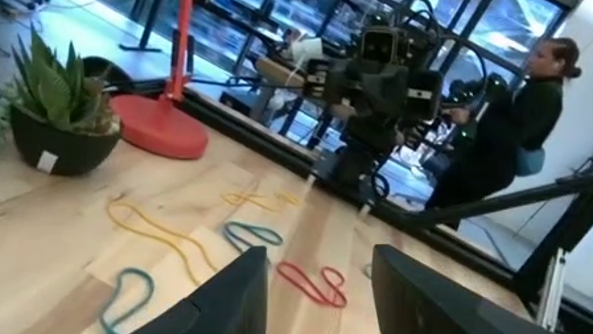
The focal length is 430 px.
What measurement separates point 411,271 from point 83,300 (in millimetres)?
280

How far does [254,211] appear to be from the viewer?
0.55 m

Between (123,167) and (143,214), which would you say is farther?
(123,167)

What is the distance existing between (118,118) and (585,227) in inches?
28.22

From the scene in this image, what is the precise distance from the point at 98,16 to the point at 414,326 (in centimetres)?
540.3

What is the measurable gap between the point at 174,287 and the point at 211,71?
417.8 cm

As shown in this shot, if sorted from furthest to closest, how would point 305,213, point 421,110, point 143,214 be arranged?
point 305,213
point 421,110
point 143,214

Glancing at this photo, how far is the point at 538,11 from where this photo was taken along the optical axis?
432.7 centimetres

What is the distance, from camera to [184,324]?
6.4cm

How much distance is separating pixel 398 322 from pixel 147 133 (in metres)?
0.53

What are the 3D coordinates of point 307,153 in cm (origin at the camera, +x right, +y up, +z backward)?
(2.0, 2.5, -84.1)

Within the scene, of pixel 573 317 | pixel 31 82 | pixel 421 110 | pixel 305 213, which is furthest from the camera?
pixel 573 317

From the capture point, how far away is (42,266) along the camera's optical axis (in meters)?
0.30

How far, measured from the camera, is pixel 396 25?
60.8 cm

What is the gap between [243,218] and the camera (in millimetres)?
523

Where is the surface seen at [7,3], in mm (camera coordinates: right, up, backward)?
(-2665, 1506, -3920)

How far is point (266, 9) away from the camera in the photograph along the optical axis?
4.14 metres

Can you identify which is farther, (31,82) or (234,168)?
(234,168)

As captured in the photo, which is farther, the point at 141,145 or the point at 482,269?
the point at 482,269

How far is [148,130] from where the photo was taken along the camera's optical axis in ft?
1.86

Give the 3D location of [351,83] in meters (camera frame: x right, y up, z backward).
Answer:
(0.074, 0.112, -0.589)

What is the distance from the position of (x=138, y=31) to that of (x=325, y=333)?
16.083 feet

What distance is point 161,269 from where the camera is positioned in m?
0.36
